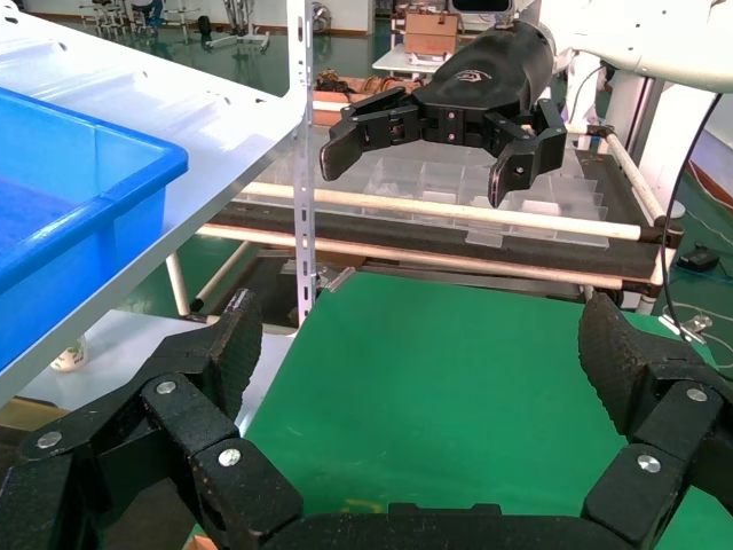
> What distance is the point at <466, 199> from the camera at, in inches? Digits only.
42.6
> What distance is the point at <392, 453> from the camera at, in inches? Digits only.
21.6
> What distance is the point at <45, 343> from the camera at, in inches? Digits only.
11.5
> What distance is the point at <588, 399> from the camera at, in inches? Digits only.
24.3
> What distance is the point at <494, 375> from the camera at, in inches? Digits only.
25.6
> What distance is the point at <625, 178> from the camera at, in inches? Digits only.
47.8
